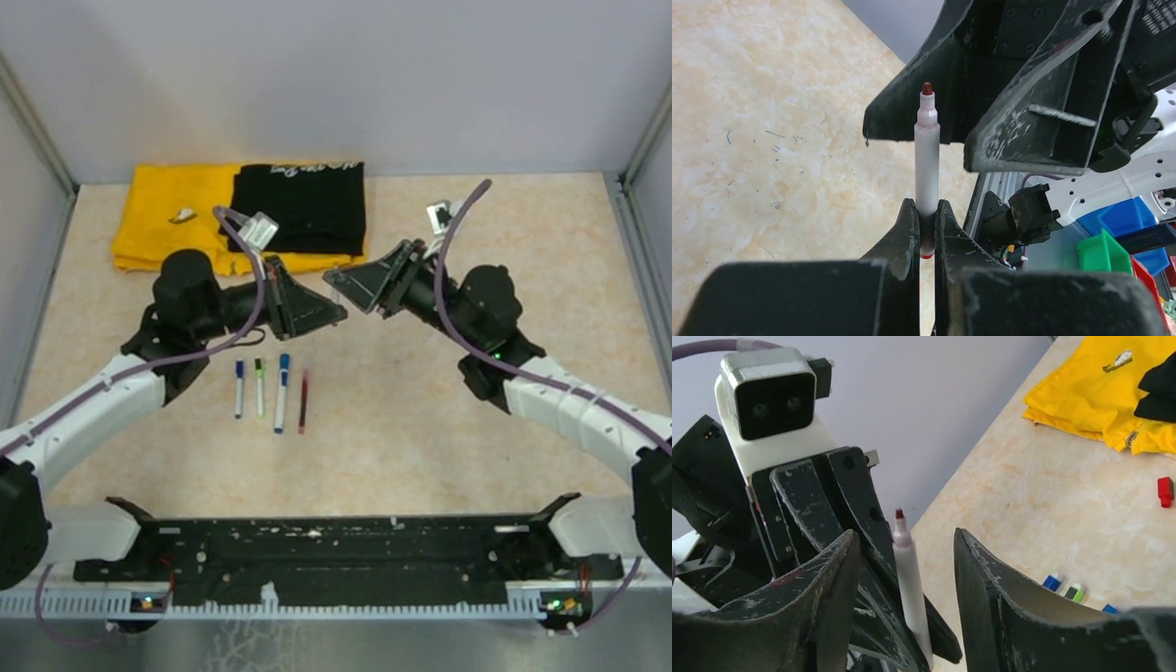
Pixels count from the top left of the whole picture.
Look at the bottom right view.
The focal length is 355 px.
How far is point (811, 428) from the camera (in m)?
0.213
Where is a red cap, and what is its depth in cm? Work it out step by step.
Location: (1164, 491)
Edges: (1165, 476), (1165, 508)
Span in the image = 508 - 476 = 32 px
Actual span ~ 3.5 cm
Distance = focal length * actual span / span in the image = 355 * 3.5 / 32 = 38.8 cm
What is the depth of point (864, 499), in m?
0.188
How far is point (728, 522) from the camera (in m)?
0.258
